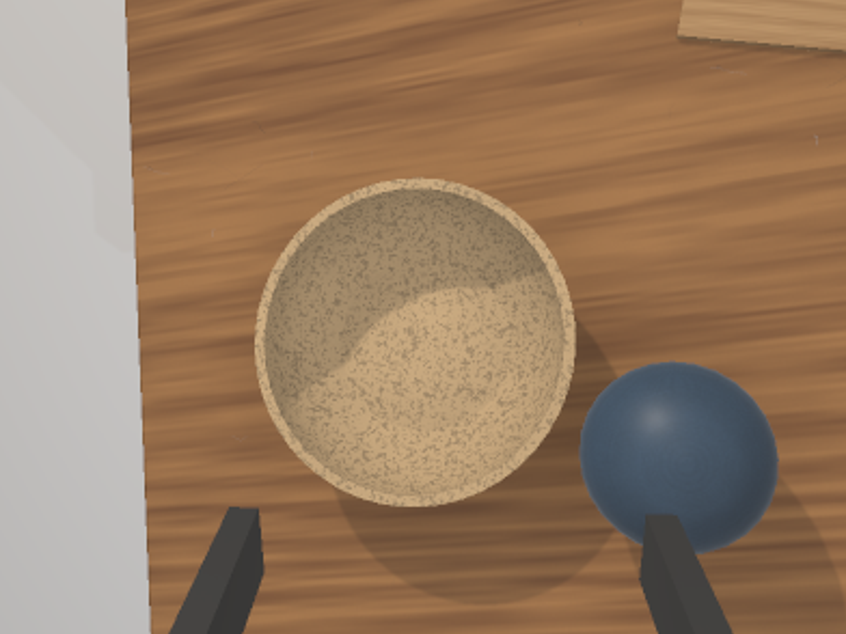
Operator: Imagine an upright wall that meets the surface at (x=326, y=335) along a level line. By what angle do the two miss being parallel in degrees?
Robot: 56
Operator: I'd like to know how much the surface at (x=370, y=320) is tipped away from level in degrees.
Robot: 0
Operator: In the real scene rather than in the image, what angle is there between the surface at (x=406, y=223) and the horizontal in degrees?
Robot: 45
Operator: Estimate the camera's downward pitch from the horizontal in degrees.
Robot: 77
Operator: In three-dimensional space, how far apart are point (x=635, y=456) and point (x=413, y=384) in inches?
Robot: 3.6
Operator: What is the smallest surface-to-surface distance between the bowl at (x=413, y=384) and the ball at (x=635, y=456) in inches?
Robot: 0.3
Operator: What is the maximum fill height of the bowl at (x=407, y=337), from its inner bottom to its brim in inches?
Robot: 1.1
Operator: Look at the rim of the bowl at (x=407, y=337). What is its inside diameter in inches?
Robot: 4.0
